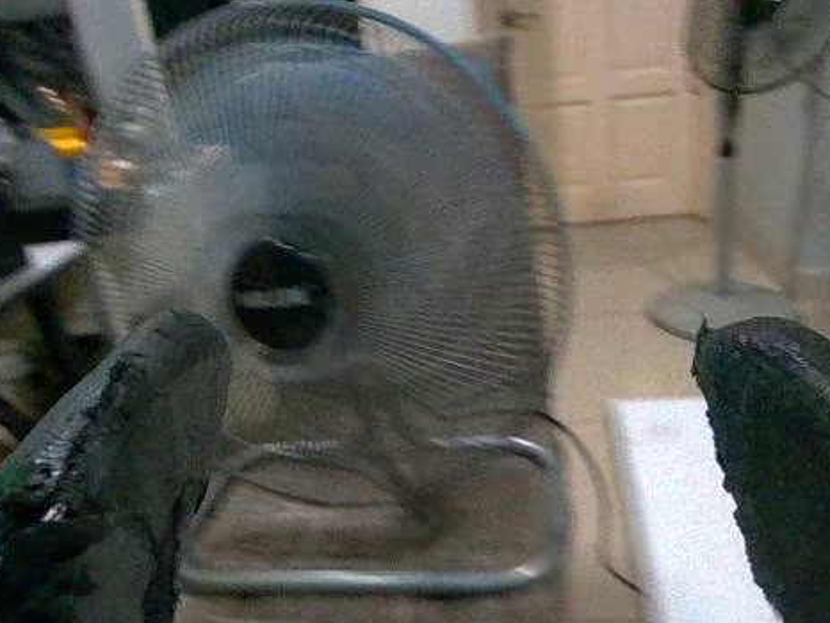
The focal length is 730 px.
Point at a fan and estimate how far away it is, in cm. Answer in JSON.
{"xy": [305, 178], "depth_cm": 52.6}
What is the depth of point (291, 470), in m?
0.800
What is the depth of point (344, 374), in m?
0.552
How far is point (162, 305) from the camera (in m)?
0.579
